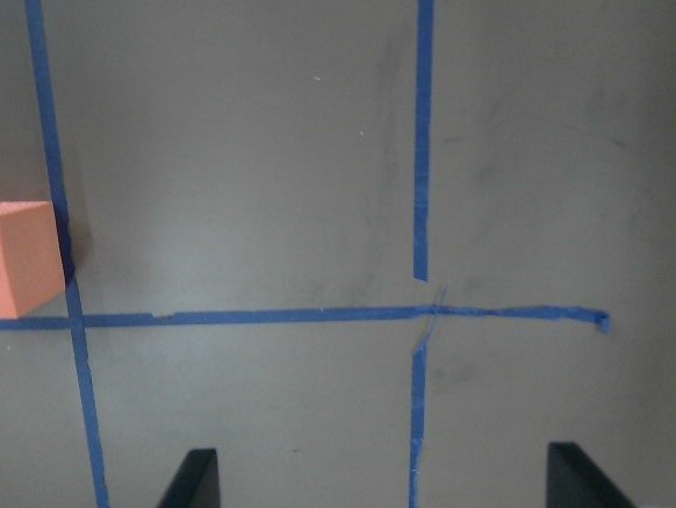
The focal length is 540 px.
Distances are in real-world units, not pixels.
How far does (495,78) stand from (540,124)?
0.043 metres

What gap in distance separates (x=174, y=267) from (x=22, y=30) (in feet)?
0.577

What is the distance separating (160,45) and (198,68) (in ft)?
0.086

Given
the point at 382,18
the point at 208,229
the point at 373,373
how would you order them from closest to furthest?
the point at 382,18 < the point at 208,229 < the point at 373,373

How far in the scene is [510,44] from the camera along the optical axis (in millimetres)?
343

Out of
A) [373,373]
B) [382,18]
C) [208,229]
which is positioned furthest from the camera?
[373,373]

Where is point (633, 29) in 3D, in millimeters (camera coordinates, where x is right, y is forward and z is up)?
(187, 341, 142)

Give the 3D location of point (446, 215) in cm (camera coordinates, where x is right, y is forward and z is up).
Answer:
(7.4, 36.8, 2.6)

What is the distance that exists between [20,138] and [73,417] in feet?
0.667

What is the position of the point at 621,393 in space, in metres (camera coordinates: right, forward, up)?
(0.211, 0.398, -0.104)

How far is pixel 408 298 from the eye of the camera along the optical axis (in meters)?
0.381

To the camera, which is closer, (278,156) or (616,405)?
(278,156)

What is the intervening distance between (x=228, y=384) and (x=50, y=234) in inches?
6.27

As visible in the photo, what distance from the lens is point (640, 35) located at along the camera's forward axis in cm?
34.2

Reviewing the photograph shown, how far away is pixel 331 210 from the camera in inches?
14.44

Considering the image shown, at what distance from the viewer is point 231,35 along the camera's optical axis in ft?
1.120

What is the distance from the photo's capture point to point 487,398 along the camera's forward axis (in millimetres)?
398

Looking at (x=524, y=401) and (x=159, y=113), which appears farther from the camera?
(x=524, y=401)

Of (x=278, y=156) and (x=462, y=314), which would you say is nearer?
(x=278, y=156)

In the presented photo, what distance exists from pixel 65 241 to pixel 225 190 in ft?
0.386

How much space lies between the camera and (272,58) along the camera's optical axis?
344mm

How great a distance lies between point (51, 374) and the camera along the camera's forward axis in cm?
39.2

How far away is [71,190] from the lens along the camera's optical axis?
1.192 feet
